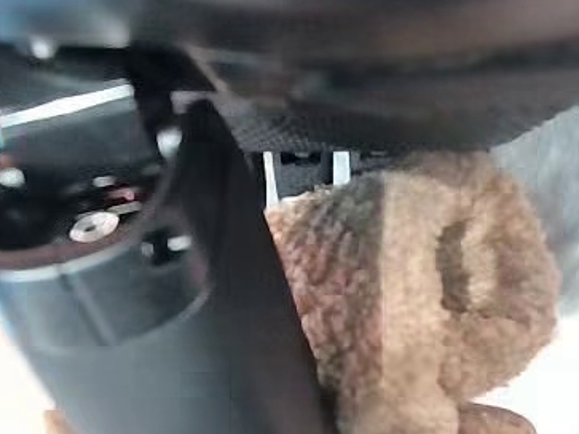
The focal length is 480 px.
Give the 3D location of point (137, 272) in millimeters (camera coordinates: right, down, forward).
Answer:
(-17, 6, 55)

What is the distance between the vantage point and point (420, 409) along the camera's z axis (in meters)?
0.08

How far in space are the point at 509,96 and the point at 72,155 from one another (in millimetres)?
56

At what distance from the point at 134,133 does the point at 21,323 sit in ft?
0.09

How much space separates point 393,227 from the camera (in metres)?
0.08

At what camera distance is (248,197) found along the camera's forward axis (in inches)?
2.74

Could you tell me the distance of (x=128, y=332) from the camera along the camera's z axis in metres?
0.06

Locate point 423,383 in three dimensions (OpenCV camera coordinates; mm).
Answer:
(24, 30, 80)

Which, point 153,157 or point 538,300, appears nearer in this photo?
point 153,157

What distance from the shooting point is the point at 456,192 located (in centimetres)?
8.3

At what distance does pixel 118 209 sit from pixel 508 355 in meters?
0.07

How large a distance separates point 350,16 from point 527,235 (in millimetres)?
53

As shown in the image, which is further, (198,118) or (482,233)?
(482,233)

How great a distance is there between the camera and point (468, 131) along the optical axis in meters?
0.08

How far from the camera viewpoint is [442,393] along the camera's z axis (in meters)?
0.08

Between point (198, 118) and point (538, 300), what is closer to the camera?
point (198, 118)

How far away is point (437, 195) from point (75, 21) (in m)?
0.06

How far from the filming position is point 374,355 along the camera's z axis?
8.1 cm

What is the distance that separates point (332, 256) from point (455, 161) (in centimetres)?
2.7

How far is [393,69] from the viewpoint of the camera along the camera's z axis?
59 millimetres

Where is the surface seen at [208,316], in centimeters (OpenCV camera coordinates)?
(-1.0, 1.3, 6.0)
